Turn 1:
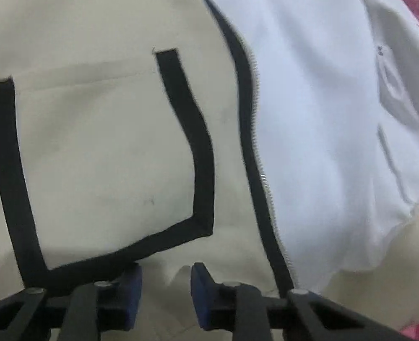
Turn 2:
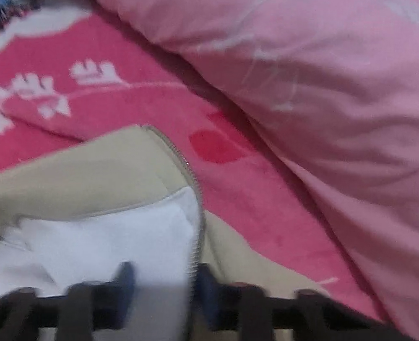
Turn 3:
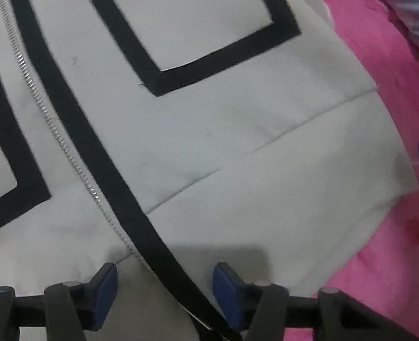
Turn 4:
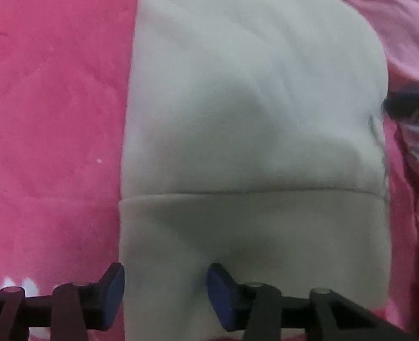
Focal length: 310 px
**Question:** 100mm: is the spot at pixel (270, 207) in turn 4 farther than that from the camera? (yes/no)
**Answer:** Yes.

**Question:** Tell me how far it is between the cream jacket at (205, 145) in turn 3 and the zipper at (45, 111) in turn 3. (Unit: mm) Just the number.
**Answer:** 84

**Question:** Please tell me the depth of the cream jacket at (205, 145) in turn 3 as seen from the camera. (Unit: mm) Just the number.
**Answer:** 154

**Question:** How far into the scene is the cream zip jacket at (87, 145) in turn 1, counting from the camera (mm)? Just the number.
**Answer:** 144

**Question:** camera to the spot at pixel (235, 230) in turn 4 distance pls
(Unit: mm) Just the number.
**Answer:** 161

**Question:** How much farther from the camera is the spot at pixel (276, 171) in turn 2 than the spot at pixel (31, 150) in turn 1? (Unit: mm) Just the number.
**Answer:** 78

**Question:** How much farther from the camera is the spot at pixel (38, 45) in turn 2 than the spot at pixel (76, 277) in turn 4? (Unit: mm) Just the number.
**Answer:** 71

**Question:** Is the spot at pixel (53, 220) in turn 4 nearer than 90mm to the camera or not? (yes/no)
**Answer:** No.

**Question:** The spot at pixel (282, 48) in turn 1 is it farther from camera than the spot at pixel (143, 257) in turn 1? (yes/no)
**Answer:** Yes.

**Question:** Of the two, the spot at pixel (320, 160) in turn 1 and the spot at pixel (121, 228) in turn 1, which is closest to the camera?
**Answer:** spot at pixel (121, 228) in turn 1

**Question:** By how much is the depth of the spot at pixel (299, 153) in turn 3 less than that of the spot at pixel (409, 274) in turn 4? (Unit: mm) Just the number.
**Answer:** 139

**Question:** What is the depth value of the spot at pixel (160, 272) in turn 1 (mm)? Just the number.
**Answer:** 150

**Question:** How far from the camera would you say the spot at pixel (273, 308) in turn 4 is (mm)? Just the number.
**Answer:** 86

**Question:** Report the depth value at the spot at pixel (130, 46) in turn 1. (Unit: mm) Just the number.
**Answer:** 161

